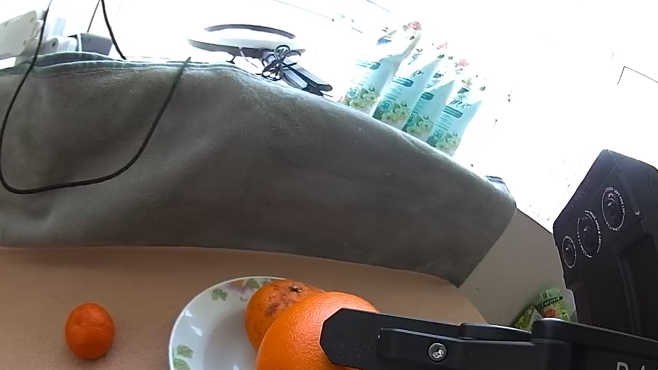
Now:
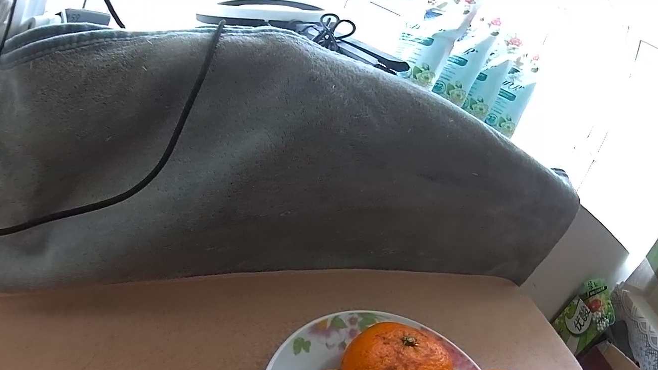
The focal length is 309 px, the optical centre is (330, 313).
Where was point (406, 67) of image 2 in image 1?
[336, 89]
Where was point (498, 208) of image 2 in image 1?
[417, 206]
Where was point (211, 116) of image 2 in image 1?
[172, 127]
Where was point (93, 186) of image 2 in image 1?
[88, 171]
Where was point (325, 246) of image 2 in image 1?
[255, 230]
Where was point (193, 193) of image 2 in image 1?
[155, 180]
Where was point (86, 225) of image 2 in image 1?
[80, 198]
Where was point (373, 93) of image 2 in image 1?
[290, 110]
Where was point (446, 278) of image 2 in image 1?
[371, 269]
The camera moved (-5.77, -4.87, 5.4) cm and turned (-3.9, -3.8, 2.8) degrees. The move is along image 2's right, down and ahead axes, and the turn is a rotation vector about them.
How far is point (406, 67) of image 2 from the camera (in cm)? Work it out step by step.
Match in image 1: (336, 89)
Lens distortion: too large to triangulate
Estimated depth ≈ 18.8 cm
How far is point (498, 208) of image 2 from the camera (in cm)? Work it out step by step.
Match in image 1: (417, 206)
Lens distortion: too large to triangulate
Estimated depth ≈ 28.6 cm
